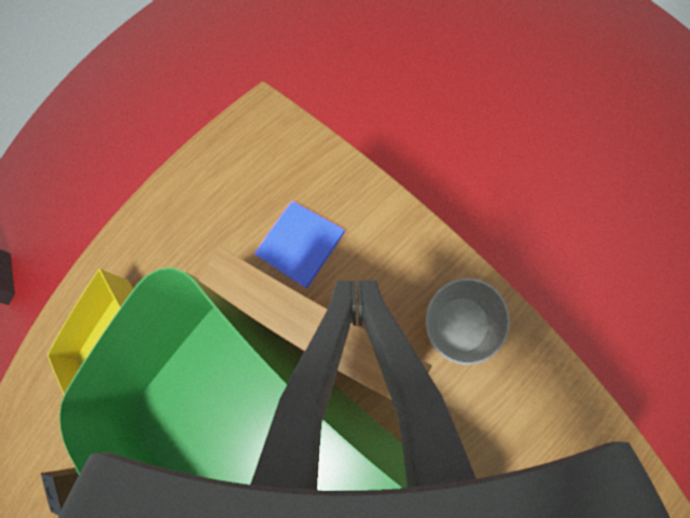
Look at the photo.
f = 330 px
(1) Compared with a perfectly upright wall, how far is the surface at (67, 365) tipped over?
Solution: 0 deg
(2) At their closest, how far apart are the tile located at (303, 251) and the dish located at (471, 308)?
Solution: 12.8 cm
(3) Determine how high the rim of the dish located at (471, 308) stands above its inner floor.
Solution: 3.3 cm
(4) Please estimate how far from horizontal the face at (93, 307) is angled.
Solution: 90 deg
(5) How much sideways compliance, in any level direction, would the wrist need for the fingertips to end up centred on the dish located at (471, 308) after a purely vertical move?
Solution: 9.1 cm
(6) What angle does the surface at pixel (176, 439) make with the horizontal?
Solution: 0 deg
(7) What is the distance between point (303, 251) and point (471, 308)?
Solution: 19.9 cm
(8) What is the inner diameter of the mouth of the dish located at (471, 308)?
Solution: 8.1 cm
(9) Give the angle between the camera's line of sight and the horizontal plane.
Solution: 70 deg
